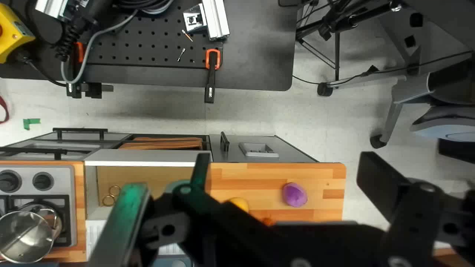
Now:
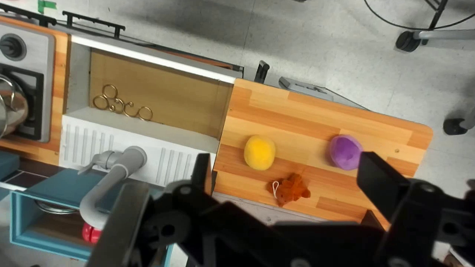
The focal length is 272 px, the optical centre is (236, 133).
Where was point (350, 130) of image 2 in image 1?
[293, 178]
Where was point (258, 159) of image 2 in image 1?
hidden
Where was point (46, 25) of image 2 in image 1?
[59, 156]
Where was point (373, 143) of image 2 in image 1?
[311, 184]
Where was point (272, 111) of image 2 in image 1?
[238, 178]
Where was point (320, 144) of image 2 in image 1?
[277, 193]
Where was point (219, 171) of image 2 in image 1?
hidden
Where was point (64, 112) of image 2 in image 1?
[86, 218]
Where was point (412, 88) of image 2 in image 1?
[340, 120]
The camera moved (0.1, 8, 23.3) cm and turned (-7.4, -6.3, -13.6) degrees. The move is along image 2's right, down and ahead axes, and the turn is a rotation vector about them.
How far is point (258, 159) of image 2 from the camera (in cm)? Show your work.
In image 1: hidden, so can't triangulate
Depth by eye ~ 51.4 cm
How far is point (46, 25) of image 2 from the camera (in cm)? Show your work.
In image 1: (59, 156)
Lens distortion: small
Corrected for the turn = (59, 156) rotated by (7.4, 6.3, 13.6) degrees = (101, 84)
Shift in y = 84 - 25 = 59 px
Pixels from centre = 84 - 133 = -49 px
Depth = (focal length * move down - pixels from centre * move ahead) / shift = (272 * 8 - (-49) * 23.3) / 59 = (2176 - (-1141.7)) / 59 = 3317.7 / 59 = 56.2 cm
